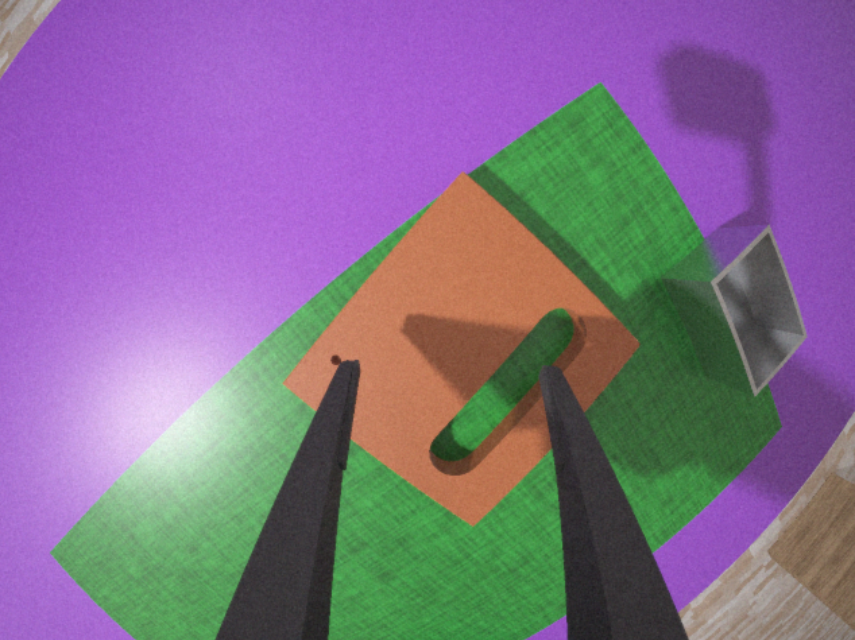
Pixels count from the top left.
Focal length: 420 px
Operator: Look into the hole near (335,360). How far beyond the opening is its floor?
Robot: 0.4 cm
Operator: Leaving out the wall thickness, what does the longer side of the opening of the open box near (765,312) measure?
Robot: 6.1 cm
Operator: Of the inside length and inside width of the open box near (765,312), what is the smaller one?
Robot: 4.4 cm
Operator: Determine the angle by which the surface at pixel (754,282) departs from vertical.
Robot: 0 degrees
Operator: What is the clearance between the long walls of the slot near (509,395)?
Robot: 2.4 cm
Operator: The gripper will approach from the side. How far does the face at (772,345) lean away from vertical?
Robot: 0 degrees
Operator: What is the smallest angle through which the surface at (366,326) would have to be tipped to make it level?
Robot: 0 degrees
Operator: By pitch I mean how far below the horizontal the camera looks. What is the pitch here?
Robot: 82 degrees
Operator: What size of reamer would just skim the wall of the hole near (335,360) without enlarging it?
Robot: 0.4 cm
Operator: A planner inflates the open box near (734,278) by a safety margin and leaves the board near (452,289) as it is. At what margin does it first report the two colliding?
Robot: 3.3 cm
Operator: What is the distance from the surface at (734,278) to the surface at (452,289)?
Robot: 16.0 cm
